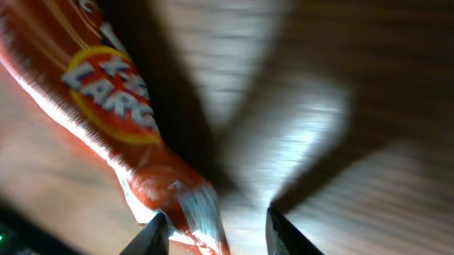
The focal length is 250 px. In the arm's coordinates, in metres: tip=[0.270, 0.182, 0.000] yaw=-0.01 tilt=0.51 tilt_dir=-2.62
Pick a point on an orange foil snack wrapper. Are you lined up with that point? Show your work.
Orange foil snack wrapper: at (50, 37)
Where the gripper would land: (213, 226)
Gap right in the image ~ -0.053 m
Gap up in the image ~ 0.063 m
Image right, in the arm's axes = (cos(yaw), sin(yaw)) = (cos(-0.01), sin(-0.01)) = (1.000, -0.010)
Image up, in the arm's axes = (-sin(yaw), cos(yaw)) = (0.010, 1.000)
Move = gap right * image right + gap up * image up = -0.053 * (1.000, -0.010) + 0.063 * (0.010, 1.000) = (-0.052, 0.064) m
New position = tip + move = (0.270, 0.182) + (-0.052, 0.064) = (0.218, 0.246) m
Distance to move = sqrt((-0.052)**2 + 0.064**2) = 0.082 m
Lined up (within 0.02 m)? 0.082 >= 0.02, so no
